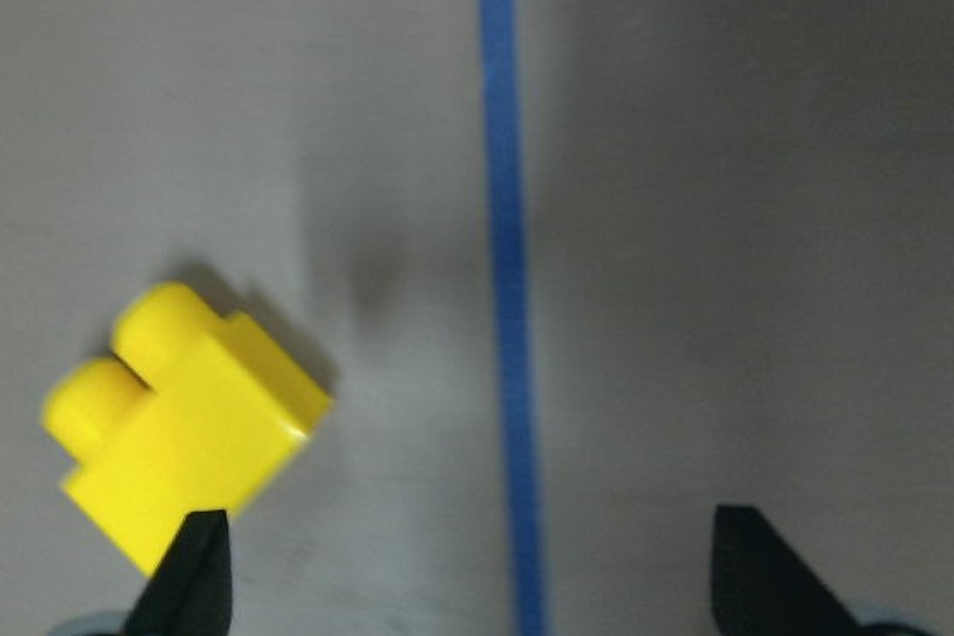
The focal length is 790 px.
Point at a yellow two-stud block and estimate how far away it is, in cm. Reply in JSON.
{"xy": [176, 427], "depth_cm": 20.8}
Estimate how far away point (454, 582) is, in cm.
23.1
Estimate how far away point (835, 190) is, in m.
0.209
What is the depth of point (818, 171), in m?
0.209
